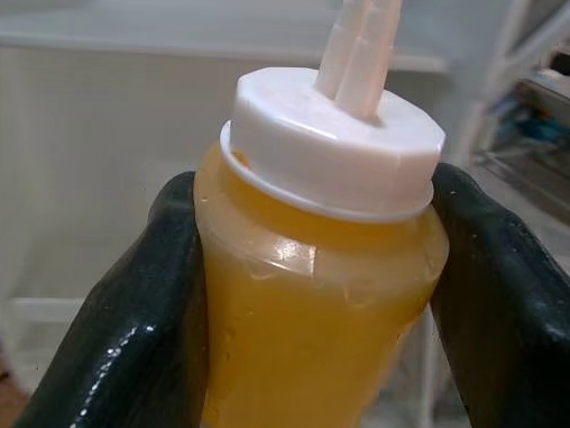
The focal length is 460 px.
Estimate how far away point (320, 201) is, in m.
0.061
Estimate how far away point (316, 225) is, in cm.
6.3
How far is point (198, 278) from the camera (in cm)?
6.3
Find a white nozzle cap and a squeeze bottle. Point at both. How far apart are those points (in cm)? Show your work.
White nozzle cap: at (352, 157), depth ~ 5.8 cm
Squeeze bottle: at (325, 247), depth ~ 6.3 cm
Offset across the image ~ 1.3 cm
Depth offset = 6.3 - 5.8 = 0.5 cm
Distance = sqrt(offset across the image**2 + depth offset**2) = sqrt(1.3**2 + 0.5**2) = 1.4 cm
